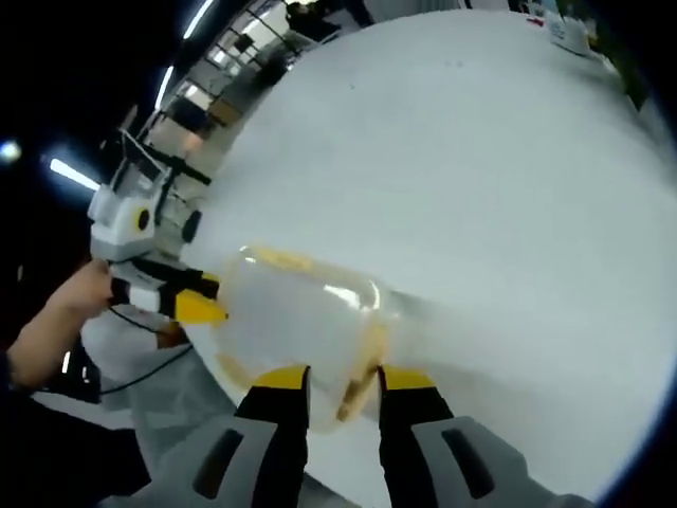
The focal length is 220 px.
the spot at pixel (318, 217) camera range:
271 mm.
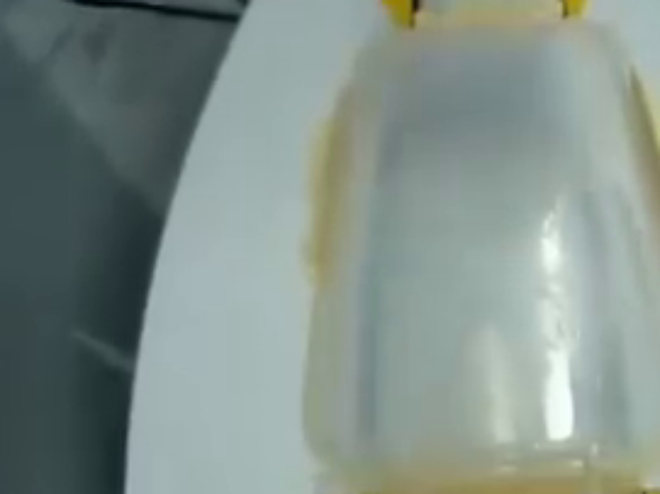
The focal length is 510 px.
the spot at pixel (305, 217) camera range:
269 mm.
